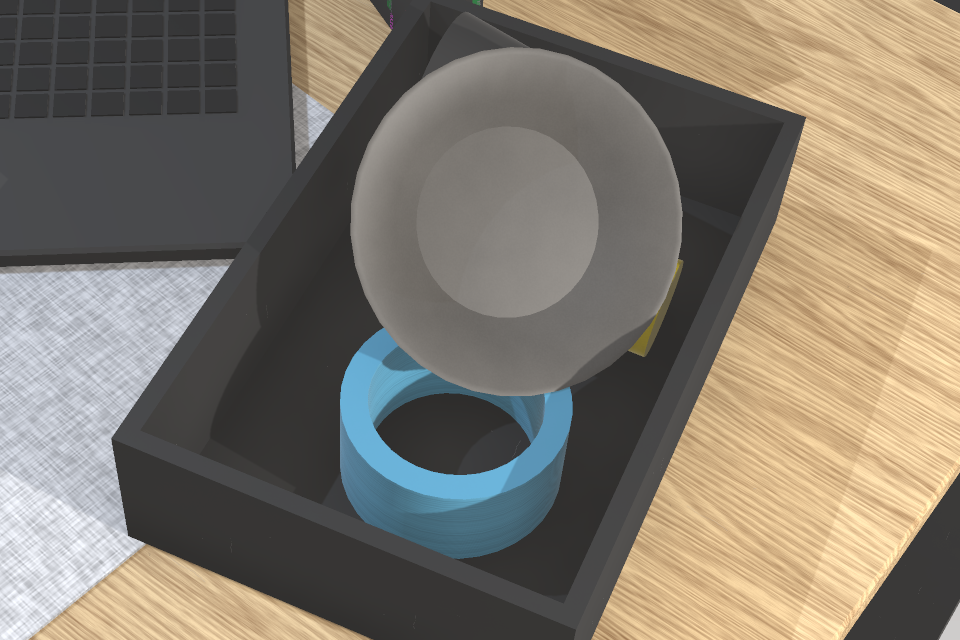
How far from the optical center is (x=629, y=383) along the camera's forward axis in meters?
0.842

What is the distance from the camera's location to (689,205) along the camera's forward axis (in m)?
0.913

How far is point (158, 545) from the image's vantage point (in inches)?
30.44

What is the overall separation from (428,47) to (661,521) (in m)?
0.274

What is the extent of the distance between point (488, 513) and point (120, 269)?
0.236 metres

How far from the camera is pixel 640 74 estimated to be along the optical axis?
0.867 meters

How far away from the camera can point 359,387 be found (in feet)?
2.532

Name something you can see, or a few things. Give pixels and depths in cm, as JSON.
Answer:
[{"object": "plate", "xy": [516, 221], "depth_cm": 78.4}]

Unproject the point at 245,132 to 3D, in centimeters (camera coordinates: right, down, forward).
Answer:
(-11.9, -9.5, 91.2)

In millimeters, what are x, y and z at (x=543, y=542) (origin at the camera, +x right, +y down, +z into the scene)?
(28, 97, 786)

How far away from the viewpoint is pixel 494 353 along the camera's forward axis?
77.6 cm

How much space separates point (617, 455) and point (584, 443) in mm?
16

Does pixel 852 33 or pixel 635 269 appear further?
pixel 852 33

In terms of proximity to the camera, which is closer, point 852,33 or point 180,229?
point 180,229

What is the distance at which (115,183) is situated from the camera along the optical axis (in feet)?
2.906

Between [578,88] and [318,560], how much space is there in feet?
0.752

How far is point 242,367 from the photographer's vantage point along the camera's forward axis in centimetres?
81.6

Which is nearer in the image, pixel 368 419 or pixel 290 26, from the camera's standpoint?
pixel 368 419
